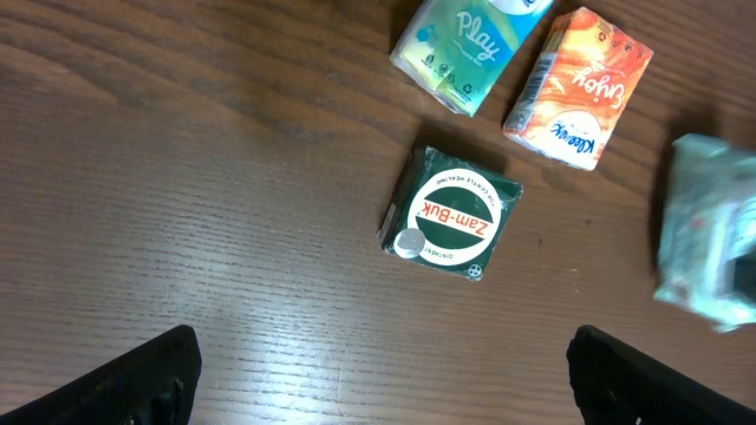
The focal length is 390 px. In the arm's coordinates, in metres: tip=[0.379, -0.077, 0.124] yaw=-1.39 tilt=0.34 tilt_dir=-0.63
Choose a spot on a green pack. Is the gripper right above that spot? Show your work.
Green pack: pixel (455, 200)
Spot straight below the gripper: (320, 222)
Gap right in the picture ≈ 0.069 m
Gap up in the picture ≈ 0.016 m
Picture right, in the arm's axes = (cos(yaw), sin(yaw)) = (cos(-1.39), sin(-1.39)) = (0.180, -0.984)
Picture up, in the arm's axes = (-sin(yaw), cos(yaw)) = (0.984, 0.180)
Move = gap right * picture right + gap up * picture up = 0.069 * (0.180, -0.984) + 0.016 * (0.984, 0.180) = (0.028, -0.065) m
Target = tip + move = (0.379, -0.077) + (0.028, -0.065) = (0.407, -0.142) m
Distance to move = sqrt(0.028^2 + (-0.065)^2) = 0.071 m
Lined up (within 0.02 m)? 0.071 >= 0.02, so no
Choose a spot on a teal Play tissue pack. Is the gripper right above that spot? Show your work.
Teal Play tissue pack: pixel (466, 34)
Spot straight below the gripper: (320, 222)
Gap right in the picture ≈ 0.067 m
Gap up in the picture ≈ 0.098 m
Picture right, in the arm's axes = (cos(yaw), sin(yaw)) = (cos(-1.39), sin(-1.39)) = (0.180, -0.984)
Picture up, in the arm's axes = (-sin(yaw), cos(yaw)) = (0.984, 0.180)
Move = gap right * picture right + gap up * picture up = 0.067 * (0.180, -0.984) + 0.098 * (0.984, 0.180) = (0.108, -0.048) m
Target = tip + move = (0.379, -0.077) + (0.108, -0.048) = (0.487, -0.125) m
Distance to move = sqrt(0.108^2 + (-0.048)^2) = 0.118 m
Lined up (within 0.02 m)? 0.118 >= 0.02, so no
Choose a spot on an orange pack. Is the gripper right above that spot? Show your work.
Orange pack: pixel (592, 64)
Spot straight below the gripper: (320, 222)
Gap right in the picture ≈ 0.141 m
Gap up in the picture ≈ 0.088 m
Picture right, in the arm's axes = (cos(yaw), sin(yaw)) = (cos(-1.39), sin(-1.39)) = (0.180, -0.984)
Picture up, in the arm's axes = (-sin(yaw), cos(yaw)) = (0.984, 0.180)
Move = gap right * picture right + gap up * picture up = 0.141 * (0.180, -0.984) + 0.088 * (0.984, 0.180) = (0.112, -0.123) m
Target = tip + move = (0.379, -0.077) + (0.112, -0.123) = (0.491, -0.200) m
Distance to move = sqrt(0.112^2 + (-0.123)^2) = 0.166 m
Lined up (within 0.02 m)? 0.166 >= 0.02, so no
